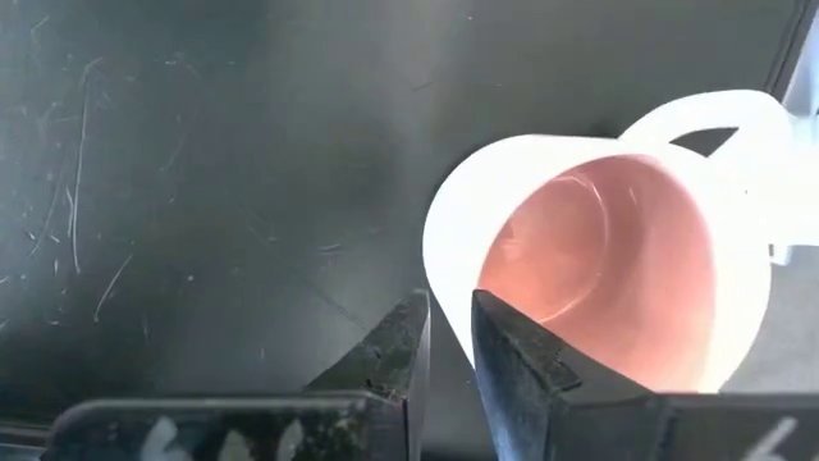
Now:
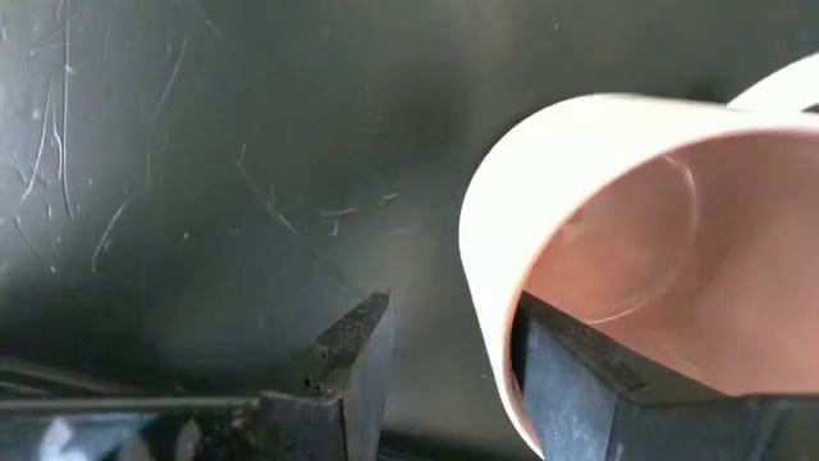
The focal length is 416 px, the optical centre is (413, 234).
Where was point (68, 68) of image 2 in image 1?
[84, 136]
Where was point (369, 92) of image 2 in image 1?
[352, 144]
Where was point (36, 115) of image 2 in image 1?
[50, 177]
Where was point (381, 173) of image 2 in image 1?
[366, 210]
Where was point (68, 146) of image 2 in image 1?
[79, 205]
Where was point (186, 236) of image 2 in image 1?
[190, 279]
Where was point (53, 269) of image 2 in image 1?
[54, 322]
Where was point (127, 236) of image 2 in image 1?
[132, 283]
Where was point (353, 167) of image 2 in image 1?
[342, 206]
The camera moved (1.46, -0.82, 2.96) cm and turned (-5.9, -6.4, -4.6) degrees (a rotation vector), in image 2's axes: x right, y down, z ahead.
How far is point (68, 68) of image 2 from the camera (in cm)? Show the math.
Match in image 1: (84, 136)
Lens distortion: small
Without the rotation = (84, 136) rotated by (5.9, 6.4, 4.6) degrees = (155, 75)
Parallax in x = 155 - 68 = 87 px
Pixels from centre = 155 - 413 = -258 px
Depth = (focal length · move right - pixels from centre · move ahead) / parallax = (416 · 1.46 - (-258) · 2.96) / 87 = (607.36 - (-763.68)) / 87 = 1371.04 / 87 = 15.8 cm
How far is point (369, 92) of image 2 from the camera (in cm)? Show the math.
Match in image 1: (352, 144)
Lens distortion: small
Without the rotation = (352, 144) rotated by (5.9, 6.4, 4.6) degrees = (407, 96)
Parallax in x = 407 - 369 = 38 px
Pixels from centre = 407 - 413 = -6 px
Depth = (focal length · move right - pixels from centre · move ahead) / parallax = (416 · 1.46 - (-6) · 2.96) / 38 = (607.36 - (-17.76)) / 38 = 625.12 / 38 = 16.5 cm
